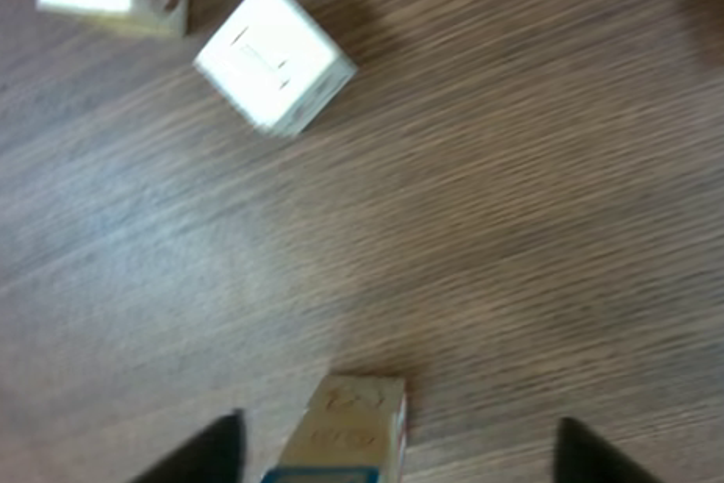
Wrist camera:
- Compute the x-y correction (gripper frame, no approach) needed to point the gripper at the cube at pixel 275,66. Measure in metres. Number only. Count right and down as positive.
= (-0.03, -0.06)
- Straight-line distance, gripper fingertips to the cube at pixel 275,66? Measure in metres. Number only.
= 0.11
